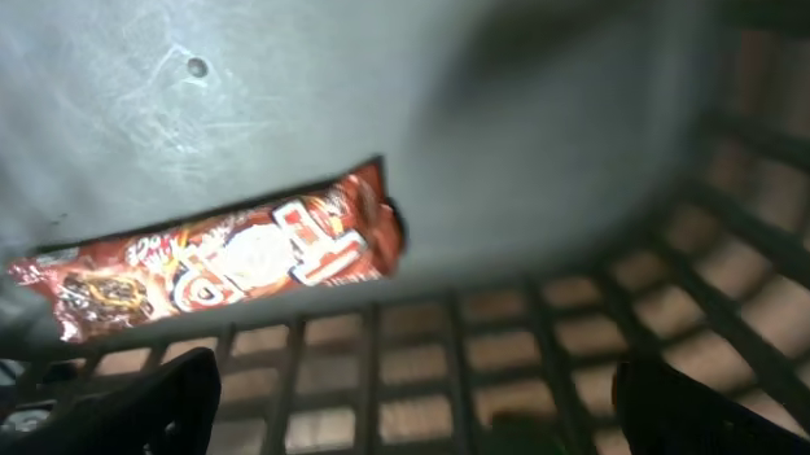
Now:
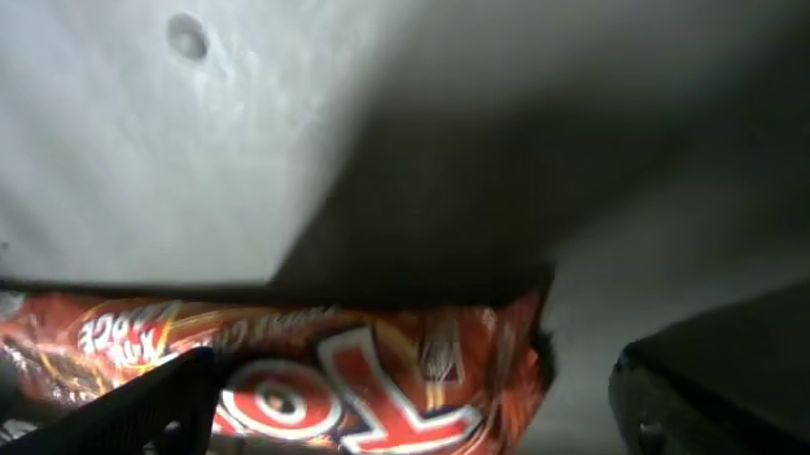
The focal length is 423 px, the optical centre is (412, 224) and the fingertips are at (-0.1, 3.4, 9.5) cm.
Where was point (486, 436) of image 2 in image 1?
[373, 254]
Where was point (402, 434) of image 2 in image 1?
[326, 256]
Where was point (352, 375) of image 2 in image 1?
[294, 224]
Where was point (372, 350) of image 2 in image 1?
[302, 208]
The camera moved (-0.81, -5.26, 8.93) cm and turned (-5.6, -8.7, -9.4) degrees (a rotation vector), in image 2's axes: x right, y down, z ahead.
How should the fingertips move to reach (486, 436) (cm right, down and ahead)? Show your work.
Match in image 1: (373, 254)
Lens distortion: small
With the camera's turn undone = (373, 254) rotated by (5.6, 8.7, 9.4) degrees = (436, 211)
Disparity in y = 211 − 436 = -225 px
Pixels from centre = 211 − 224 = -13 px
Depth = (focal length × move down − pixels from centre × move ahead) / disparity = (423 × (-5.26) − (-13) × 8.93) / (-225) = (-2224.98 − (-116.09)) / (-225) = -2108.89 / (-225) = 9.4 cm
Right of the camera = (x − centre x) × depth / focal length = (486 − 412) × 9.4 / 423 = 1.6 cm
Down from the camera = (y − centre y) × depth / focal length = (436 − 224) × 9.4 / 423 = 4.7 cm
From the fingertips = (right, down, depth) − fingertips = (1.6, 4.7, 9.4) − (-0.1, 3.4, 9.5) = (1.7, 1.3, -0.1) cm
Would closing now pinch that exact spot? maybe
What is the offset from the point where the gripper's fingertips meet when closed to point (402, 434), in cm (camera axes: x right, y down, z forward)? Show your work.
Match in image 1: (326, 256)
Lens distortion: small
With the camera's turn undone = (326, 256) rotated by (5.6, 8.7, 9.4) degrees = (391, 206)
Disparity in y = 206 − 434 = -228 px
Pixels from centre = 206 − 224 = -18 px
Depth = (focal length × move down − pixels from centre × move ahead) / disparity = (423 × (-5.26) − (-18) × 8.93) / (-228) = (-2224.98 − (-160.74)) / (-228) = -2064.24 / (-228) = 9.1 cm
Right of the camera = (x − centre x) × depth / focal length = (402 − 412) × 9.1 / 423 = -0.2 cm
Down from the camera = (y − centre y) × depth / focal length = (434 − 224) × 9.1 / 423 = 4.5 cm
From the fingertips = (right, down, depth) − fingertips = (-0.2, 4.5, 9.1) − (-0.1, 3.4, 9.5) = (-0.1, 1.1, -0.4) cm
Would closing now pinch that exact spot? yes
